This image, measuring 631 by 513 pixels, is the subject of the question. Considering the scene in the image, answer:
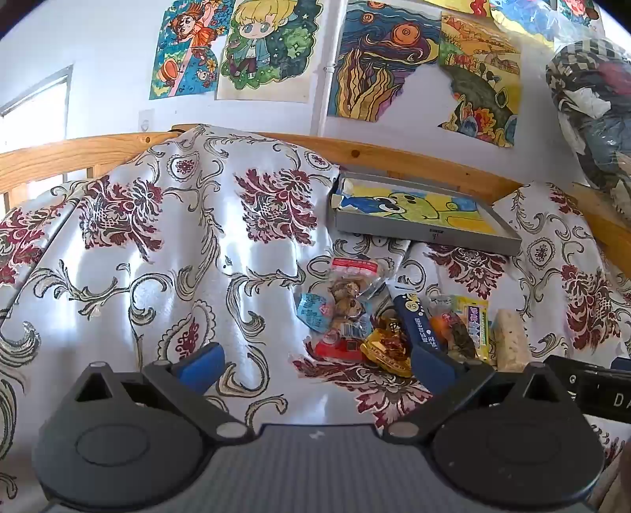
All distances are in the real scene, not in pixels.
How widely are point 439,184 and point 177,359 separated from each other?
0.672 metres

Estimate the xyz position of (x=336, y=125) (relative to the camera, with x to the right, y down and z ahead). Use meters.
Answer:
(0.047, -0.384, 0.686)

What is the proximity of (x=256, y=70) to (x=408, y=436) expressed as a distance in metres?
0.843

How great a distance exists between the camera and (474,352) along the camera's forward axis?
285 millimetres

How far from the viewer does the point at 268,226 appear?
0.434m

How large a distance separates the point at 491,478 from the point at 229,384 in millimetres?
206

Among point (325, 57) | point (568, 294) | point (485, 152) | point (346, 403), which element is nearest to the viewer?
point (346, 403)

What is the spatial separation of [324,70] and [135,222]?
60.6 cm

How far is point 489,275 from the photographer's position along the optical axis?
414 millimetres

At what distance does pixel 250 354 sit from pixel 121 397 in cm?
20.0

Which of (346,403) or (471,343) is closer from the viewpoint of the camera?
(346,403)

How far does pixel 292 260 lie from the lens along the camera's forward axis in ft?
1.302

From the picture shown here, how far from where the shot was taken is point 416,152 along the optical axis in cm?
69.5

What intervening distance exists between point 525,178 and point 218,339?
88.6 centimetres

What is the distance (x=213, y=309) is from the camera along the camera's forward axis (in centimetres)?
26.6

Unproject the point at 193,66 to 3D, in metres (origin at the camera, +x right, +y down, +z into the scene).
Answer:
(-0.364, -0.604, 0.633)

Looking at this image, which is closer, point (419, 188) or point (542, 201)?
point (542, 201)

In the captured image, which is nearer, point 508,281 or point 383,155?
point 508,281

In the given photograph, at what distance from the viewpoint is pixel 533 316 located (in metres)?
0.365

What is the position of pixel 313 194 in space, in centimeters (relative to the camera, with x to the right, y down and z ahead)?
(-0.9, -14.0, 50.4)

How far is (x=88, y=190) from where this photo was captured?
26.1cm

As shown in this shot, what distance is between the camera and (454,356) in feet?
0.928

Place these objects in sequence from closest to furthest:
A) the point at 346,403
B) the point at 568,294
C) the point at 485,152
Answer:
the point at 346,403, the point at 568,294, the point at 485,152
